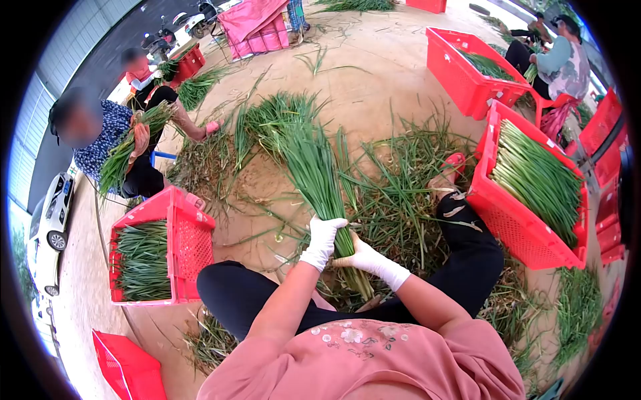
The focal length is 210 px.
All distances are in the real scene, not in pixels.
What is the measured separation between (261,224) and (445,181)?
0.73 meters

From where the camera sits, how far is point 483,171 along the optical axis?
16.51 inches

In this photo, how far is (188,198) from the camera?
2.902 ft

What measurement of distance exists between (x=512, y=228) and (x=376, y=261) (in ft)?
1.69

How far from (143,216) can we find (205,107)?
1019 mm

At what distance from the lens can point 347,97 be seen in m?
1.02

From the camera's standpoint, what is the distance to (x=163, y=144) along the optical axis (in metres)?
1.21

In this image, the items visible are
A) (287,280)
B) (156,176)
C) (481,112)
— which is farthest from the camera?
(481,112)

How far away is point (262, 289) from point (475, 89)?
1.14 metres

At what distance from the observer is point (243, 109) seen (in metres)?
1.14

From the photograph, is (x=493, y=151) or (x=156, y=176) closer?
(x=493, y=151)

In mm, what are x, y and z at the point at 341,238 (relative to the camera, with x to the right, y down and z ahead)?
(47, 92, 471)

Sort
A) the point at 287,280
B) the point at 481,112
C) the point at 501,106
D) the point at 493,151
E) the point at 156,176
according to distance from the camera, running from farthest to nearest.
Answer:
1. the point at 481,112
2. the point at 156,176
3. the point at 501,106
4. the point at 493,151
5. the point at 287,280

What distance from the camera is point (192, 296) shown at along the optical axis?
517 millimetres

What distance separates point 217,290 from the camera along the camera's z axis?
41.5cm

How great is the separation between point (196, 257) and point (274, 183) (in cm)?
46.5

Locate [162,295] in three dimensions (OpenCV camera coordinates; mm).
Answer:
(-631, 384, 566)

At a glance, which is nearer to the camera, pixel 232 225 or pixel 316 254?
pixel 316 254

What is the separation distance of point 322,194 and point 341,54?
1258 mm

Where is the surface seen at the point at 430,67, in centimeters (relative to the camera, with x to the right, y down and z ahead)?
(69.1, -83.2, 96.8)

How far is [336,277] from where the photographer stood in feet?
2.19

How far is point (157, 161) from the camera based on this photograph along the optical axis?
1.25m
